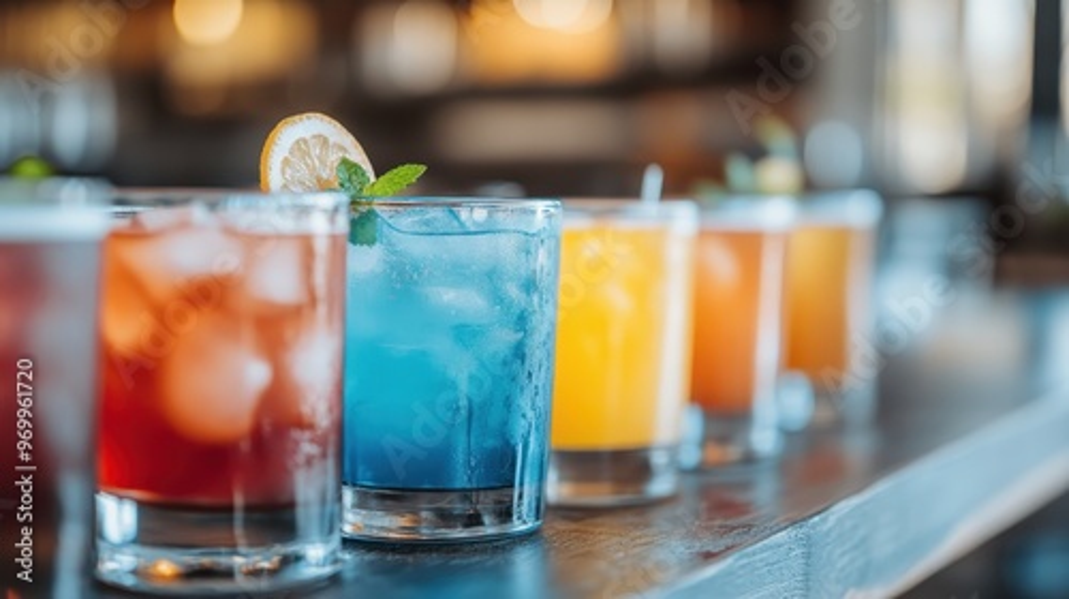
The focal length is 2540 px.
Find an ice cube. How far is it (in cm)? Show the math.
Location: (214, 381)
Endpoints: (206, 441), (219, 315)
Apparent size = sqrt((219 - 206)^2 + (441 - 315)^2) = 127 px
Physical size ≈ 3.5 cm
Distance = focal length * physical size / apparent size = 2540 * 3.5 / 127 = 70.0 cm
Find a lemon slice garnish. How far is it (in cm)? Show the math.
Location: (308, 155)
Endpoints: (261, 165), (358, 144)
Apparent size = sqrt((358 - 261)^2 + (165 - 144)^2) = 99 px
Physical size ≈ 2.9 cm
Distance = focal length * physical size / apparent size = 2540 * 2.9 / 99 = 74.4 cm
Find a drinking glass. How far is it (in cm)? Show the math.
Location: (450, 366)
Endpoints: (432, 538), (462, 200)
Apparent size = sqrt((462 - 432)^2 + (538 - 200)^2) = 339 px
Physical size ≈ 10.2 cm
Distance = focal length * physical size / apparent size = 2540 * 10.2 / 339 = 76.4 cm
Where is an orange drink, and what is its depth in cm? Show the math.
Location: (621, 349)
Endpoints: (608, 501), (633, 202)
Apparent size = sqrt((633 - 608)^2 + (501 - 202)^2) = 300 px
Physical size ≈ 10.4 cm
Distance = focal length * physical size / apparent size = 2540 * 10.4 / 300 = 88.1 cm
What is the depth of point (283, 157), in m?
0.740
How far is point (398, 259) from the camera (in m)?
0.757
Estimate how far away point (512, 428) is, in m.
0.775
